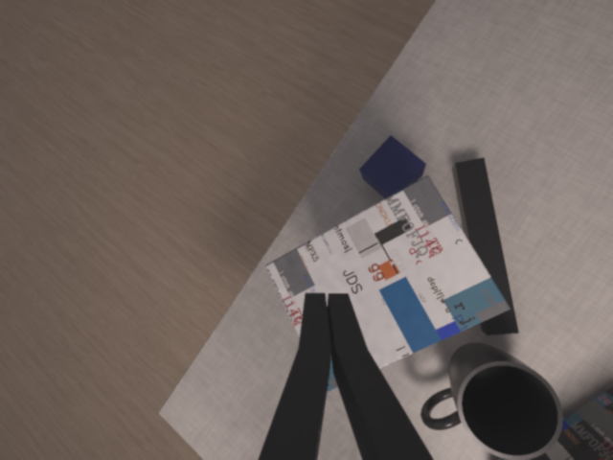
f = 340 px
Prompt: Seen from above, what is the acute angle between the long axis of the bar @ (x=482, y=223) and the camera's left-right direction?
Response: Approx. 83°

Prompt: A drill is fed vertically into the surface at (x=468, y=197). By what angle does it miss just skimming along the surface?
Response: Approx. 90°

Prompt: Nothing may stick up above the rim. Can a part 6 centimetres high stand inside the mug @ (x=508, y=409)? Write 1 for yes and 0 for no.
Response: 1

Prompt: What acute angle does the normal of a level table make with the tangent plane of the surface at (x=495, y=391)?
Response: Approx. 90°

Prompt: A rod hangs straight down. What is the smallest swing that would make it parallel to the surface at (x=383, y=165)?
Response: Approx. 90°

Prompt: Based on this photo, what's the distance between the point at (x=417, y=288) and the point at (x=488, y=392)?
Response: Approx. 26 centimetres

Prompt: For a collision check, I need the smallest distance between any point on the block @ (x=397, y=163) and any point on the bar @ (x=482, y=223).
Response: Approx. 3 centimetres

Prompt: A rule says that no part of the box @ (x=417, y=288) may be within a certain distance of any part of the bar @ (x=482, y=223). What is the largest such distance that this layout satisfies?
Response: Approx. 2 centimetres

